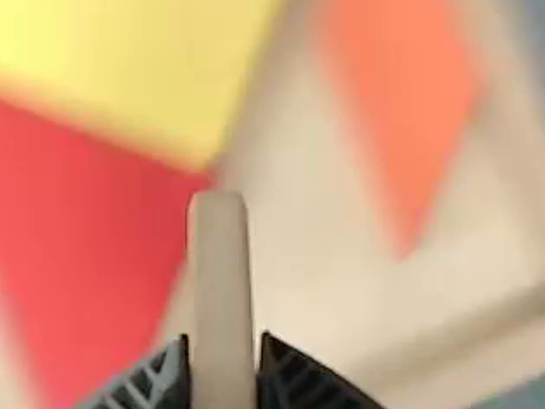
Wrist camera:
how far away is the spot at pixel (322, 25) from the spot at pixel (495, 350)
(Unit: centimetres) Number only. 7
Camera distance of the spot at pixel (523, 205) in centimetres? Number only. 16
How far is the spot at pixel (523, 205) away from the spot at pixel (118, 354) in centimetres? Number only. 9
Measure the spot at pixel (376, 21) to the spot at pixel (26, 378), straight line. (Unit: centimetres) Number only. 10
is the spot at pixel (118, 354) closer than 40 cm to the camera yep
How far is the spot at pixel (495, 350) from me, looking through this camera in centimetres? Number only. 16
